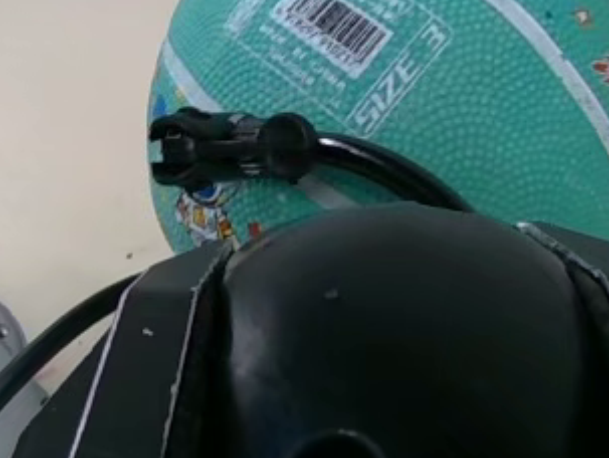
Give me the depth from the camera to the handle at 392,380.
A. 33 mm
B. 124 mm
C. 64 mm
C

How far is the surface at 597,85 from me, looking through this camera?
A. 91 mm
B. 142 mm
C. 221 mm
C

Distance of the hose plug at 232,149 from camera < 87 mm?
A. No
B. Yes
A

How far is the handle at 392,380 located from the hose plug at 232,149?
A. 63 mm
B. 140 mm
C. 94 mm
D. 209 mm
B

